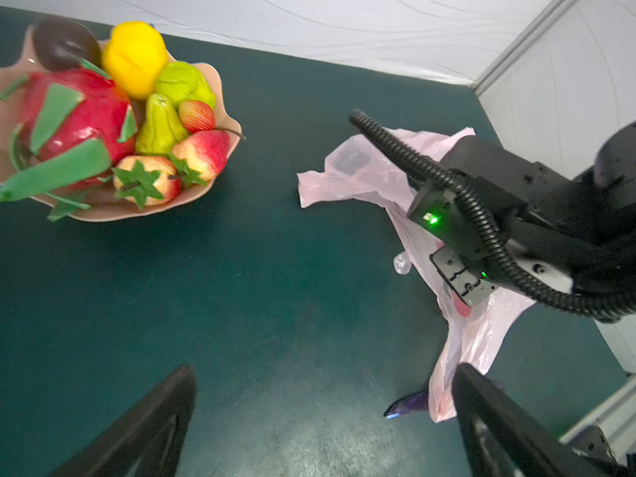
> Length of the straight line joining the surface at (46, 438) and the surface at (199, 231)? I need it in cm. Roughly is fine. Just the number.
22
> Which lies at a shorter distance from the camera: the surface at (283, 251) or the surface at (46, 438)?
surface at (46, 438)
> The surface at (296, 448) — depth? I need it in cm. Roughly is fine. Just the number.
30
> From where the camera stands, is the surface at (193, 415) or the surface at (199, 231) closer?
surface at (193, 415)
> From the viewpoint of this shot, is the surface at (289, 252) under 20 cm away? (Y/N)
N
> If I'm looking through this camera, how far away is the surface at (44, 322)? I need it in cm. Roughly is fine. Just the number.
27
